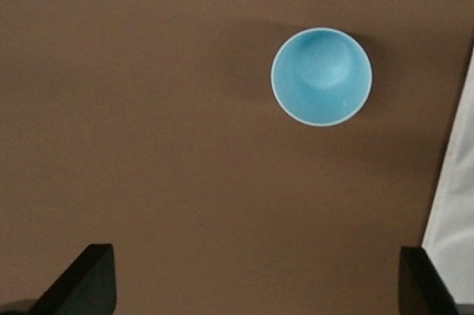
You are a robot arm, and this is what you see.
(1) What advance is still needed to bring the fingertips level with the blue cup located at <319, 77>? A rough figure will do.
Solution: 28 centimetres
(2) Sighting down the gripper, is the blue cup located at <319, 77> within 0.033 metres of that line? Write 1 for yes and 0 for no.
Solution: 0
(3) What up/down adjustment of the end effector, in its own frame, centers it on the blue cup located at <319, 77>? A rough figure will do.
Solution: 5 centimetres up
